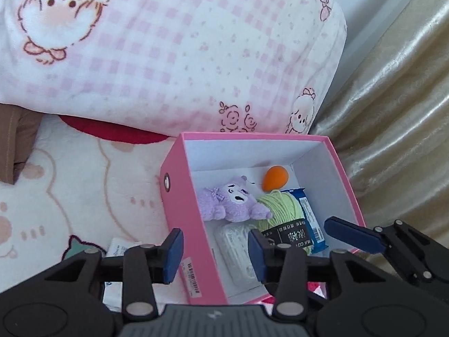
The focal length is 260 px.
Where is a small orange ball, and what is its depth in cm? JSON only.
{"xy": [274, 178], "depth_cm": 43.8}
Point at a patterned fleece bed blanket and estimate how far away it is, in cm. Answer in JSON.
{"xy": [49, 203], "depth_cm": 27.9}
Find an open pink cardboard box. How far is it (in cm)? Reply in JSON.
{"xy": [178, 210], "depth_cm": 30.9}
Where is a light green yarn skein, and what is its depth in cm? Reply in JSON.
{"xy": [281, 209], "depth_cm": 35.7}
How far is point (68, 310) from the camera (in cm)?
5.4
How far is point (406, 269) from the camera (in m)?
0.135
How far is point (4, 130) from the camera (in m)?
0.237
